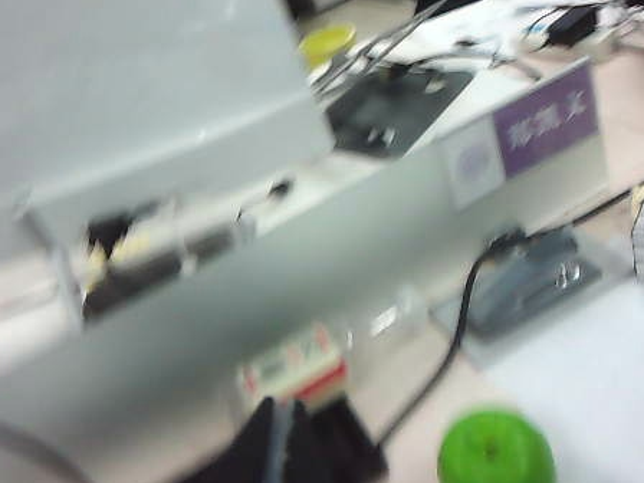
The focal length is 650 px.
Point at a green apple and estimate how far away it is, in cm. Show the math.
Position in the image: (492, 452)
Opposite edges: (440, 450), (549, 450)
Size in pixels = 549 - 440 = 109 px
Physical size ≈ 7.3 cm
Distance = focal length * physical size / size in pixels = 650 * 7.3 / 109 = 43.5 cm
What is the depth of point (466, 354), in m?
0.587
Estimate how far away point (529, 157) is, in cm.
65.3
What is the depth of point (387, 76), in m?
1.027
